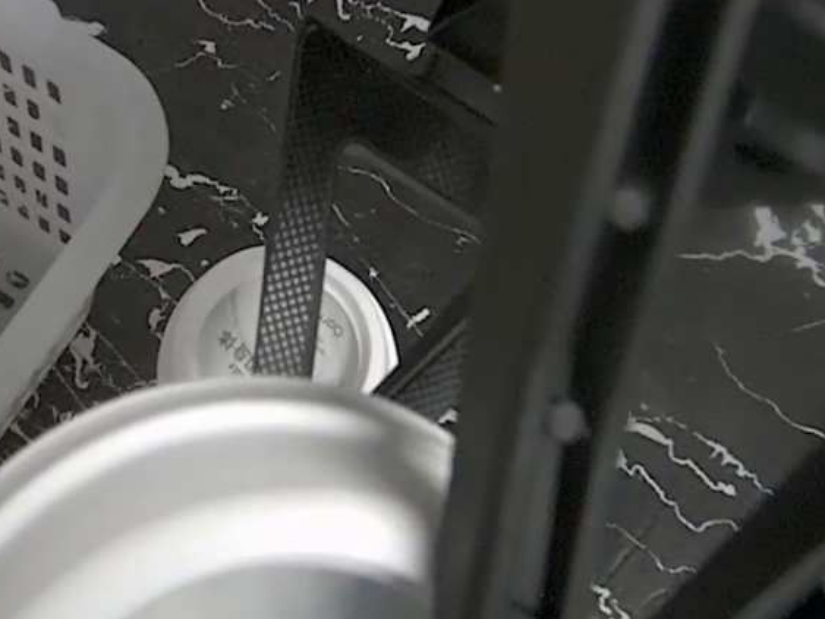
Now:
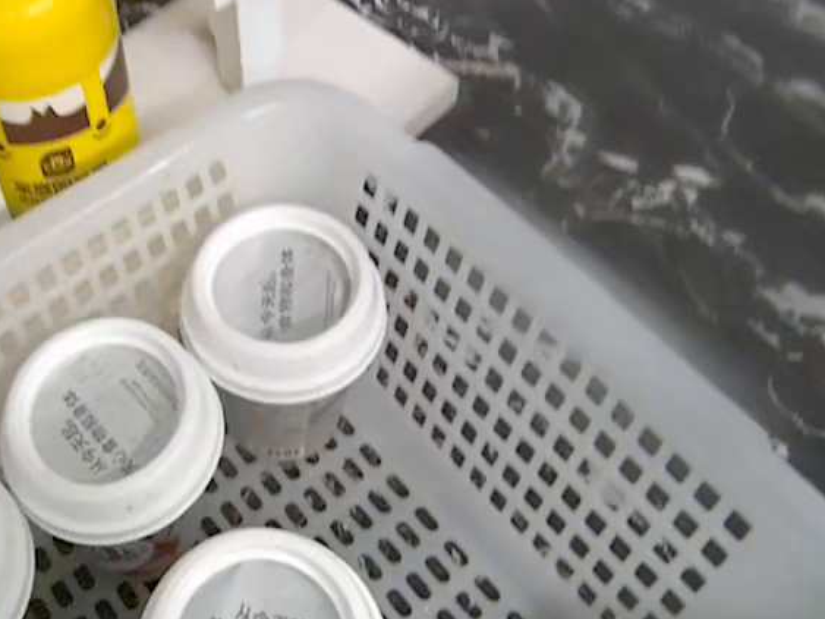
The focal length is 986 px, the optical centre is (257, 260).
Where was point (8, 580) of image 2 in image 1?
out of view
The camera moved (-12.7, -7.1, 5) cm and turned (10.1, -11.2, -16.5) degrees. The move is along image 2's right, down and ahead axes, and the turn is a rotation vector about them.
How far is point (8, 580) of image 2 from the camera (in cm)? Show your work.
In image 1: out of view, so can't triangulate
Depth ≈ 28.6 cm
